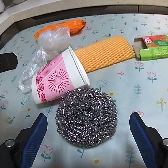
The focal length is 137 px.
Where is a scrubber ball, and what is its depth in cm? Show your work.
Location: (86, 117)
Opposite edges: (56, 115), (117, 121)
Span in the image = sqrt((117 - 56)^2 + (121 - 115)^2) = 61 px
Real span: about 7.1 cm
Distance = focal length * real span / span in the image = 137 * 7.1 / 61 = 15.9 cm
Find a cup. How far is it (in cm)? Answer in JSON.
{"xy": [58, 79], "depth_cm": 18.6}
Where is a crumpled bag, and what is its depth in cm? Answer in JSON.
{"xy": [56, 41], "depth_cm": 25.6}
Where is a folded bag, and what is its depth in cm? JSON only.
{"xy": [63, 27], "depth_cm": 27.1}
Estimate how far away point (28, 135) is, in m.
0.084
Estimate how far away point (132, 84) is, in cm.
20.4
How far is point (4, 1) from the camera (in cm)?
63.3
